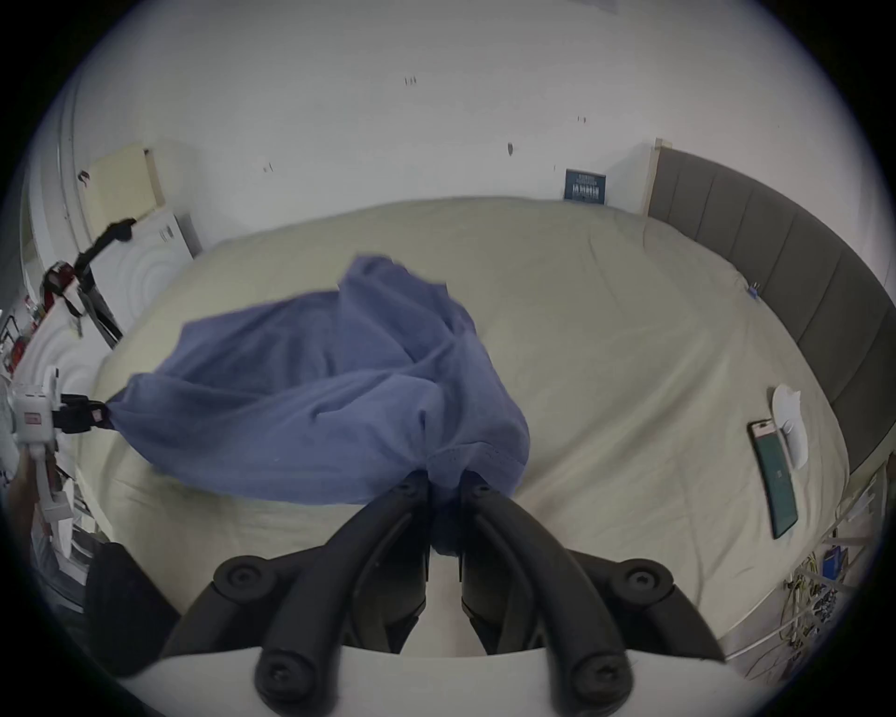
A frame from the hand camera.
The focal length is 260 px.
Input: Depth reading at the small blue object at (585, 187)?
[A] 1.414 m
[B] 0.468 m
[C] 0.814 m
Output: C
